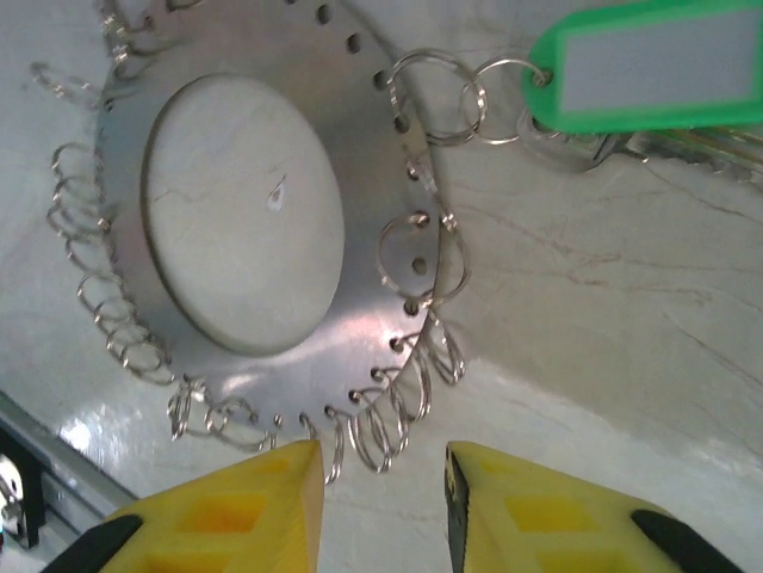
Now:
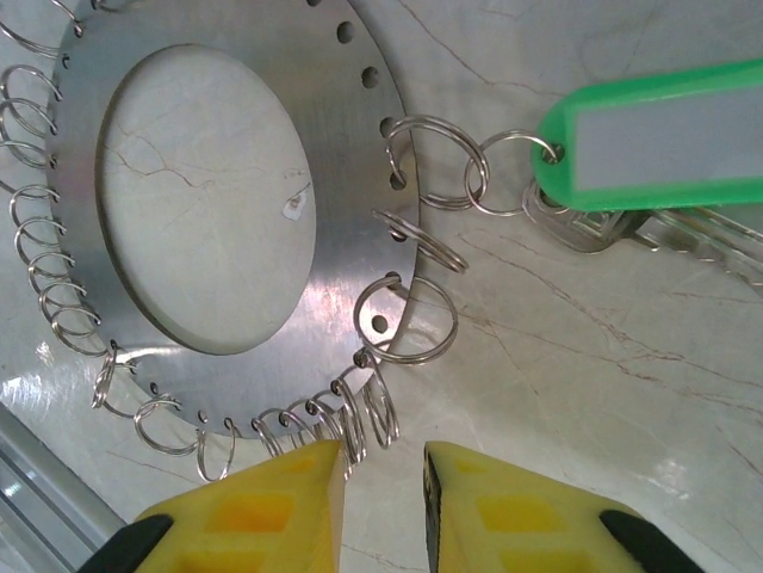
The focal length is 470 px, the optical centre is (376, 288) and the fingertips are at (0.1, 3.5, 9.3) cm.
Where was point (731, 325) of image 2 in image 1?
[653, 217]
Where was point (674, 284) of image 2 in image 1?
[597, 191]
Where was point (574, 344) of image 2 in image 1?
[526, 267]
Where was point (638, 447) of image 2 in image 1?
[601, 350]
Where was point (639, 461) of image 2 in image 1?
[605, 364]
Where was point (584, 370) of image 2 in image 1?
[539, 288]
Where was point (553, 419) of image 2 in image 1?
[525, 341]
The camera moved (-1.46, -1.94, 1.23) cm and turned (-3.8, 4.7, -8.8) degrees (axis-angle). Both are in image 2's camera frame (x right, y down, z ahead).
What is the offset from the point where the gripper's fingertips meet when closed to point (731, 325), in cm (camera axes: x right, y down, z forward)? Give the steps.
In image 1: (653, 217)
Lens distortion: small
Without the rotation = (653, 217) rotated by (3.8, -4.7, 8.8) degrees = (615, 228)
Disparity in x = 615 - 731 = -116 px
Pixels from centre = 615 - 376 = 239 px
Depth = (focal length * move right - pixels from centre * move ahead) / disparity = (470 * (-1.46) - 239 * 1.23) / (-116) = (-686.2 - 293.97) / (-116) = -980.17 / (-116) = 8.4 cm
Right of the camera = (x - centre x) * depth / focal length = (731 - 376) * 8.4 / 470 = 6.3 cm
Down from the camera = (y - centre y) * depth / focal length = (325 - 288) * 8.4 / 470 = 0.7 cm
Offset = (right, down, depth) - fingertips = (6.3, 0.7, 8.4) - (0.1, 3.5, 9.3) = (6.2, -2.8, -0.9) cm
Would the fingertips close on that exact spot? no
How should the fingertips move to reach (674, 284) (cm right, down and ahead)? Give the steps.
In image 1: (597, 191)
Lens distortion: small
Without the rotation = (597, 191) rotated by (3.8, -4.7, 8.8) degrees = (568, 194)
Disparity in x = 568 - 674 = -106 px
Pixels from centre = 568 - 376 = 192 px
Depth = (focal length * move right - pixels from centre * move ahead) / disparity = (470 * (-1.46) - 192 * 1.23) / (-106) = (-686.2 - 236.16) / (-106) = -922.36 / (-106) = 8.7 cm
Right of the camera = (x - centre x) * depth / focal length = (674 - 376) * 8.7 / 470 = 5.5 cm
Down from the camera = (y - centre y) * depth / focal length = (284 - 288) * 8.7 / 470 = -0.1 cm
Offset = (right, down, depth) - fingertips = (5.5, -0.1, 8.7) - (0.1, 3.5, 9.3) = (5.4, -3.6, -0.6) cm
Would the fingertips close on that exact spot? no
